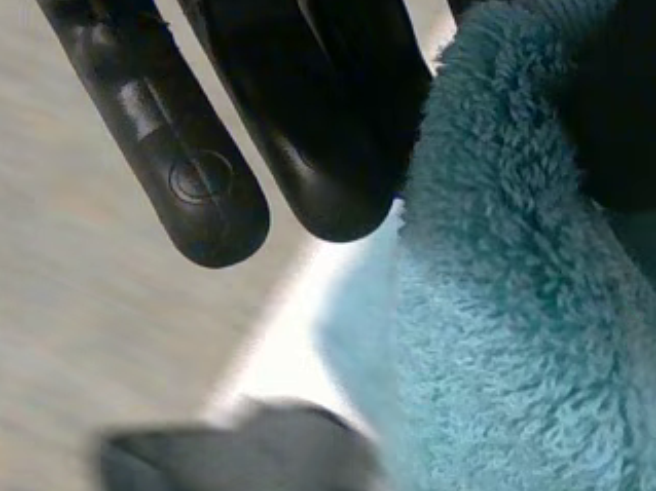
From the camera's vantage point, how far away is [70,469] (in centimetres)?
62.3

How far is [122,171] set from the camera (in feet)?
1.901

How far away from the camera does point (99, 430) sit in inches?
24.39

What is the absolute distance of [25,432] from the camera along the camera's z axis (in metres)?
0.611

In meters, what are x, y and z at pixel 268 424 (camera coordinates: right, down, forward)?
(-0.020, 0.062, 0.286)

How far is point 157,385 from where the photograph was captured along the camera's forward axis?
0.618 m

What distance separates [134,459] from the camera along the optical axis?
0.314 m

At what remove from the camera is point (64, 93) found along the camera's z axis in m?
0.563

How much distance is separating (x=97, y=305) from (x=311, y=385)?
0.235m

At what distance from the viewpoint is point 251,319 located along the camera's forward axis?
61.8cm

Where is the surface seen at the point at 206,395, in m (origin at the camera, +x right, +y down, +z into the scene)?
(-0.089, 0.113, 0.625)

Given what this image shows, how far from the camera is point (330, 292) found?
0.489 meters

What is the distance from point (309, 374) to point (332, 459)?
0.564 ft

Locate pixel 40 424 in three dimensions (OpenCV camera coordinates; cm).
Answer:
(-20.5, 12.9, 61.1)
